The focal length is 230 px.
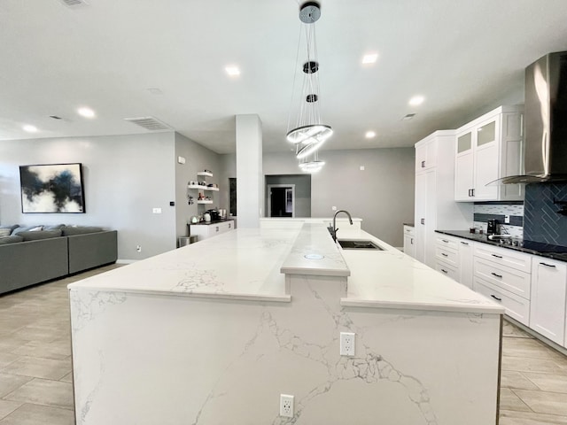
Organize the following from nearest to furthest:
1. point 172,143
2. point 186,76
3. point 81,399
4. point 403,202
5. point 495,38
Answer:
point 81,399 < point 495,38 < point 186,76 < point 172,143 < point 403,202

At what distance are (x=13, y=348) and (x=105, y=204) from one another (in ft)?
12.4

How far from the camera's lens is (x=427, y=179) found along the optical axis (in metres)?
4.11

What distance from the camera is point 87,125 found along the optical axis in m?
4.51

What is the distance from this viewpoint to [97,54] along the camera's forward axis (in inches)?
92.9

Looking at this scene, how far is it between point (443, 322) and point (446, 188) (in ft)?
11.6

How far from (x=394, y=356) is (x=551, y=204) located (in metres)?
3.01

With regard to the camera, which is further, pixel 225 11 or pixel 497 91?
pixel 497 91

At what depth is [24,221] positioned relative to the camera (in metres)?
5.52

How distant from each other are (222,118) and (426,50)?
3.11 metres

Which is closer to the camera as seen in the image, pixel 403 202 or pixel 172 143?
pixel 172 143

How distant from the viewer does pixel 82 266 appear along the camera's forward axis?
443 centimetres

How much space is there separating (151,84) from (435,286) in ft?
12.0

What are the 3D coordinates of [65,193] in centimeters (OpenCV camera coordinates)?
(-507, -44, 531)

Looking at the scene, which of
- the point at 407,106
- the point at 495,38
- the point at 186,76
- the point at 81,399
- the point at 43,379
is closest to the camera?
the point at 81,399

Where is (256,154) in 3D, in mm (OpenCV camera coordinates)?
(-462, -992, 3910)

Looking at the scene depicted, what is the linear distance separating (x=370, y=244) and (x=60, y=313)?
3.85 metres

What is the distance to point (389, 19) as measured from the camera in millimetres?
1888

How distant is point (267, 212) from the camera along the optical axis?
7.76 m

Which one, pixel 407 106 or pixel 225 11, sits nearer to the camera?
pixel 225 11

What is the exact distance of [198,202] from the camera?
5715mm

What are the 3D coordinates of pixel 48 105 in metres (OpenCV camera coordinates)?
(-3.71, -1.68, 3.61)

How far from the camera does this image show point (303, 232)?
2.36m
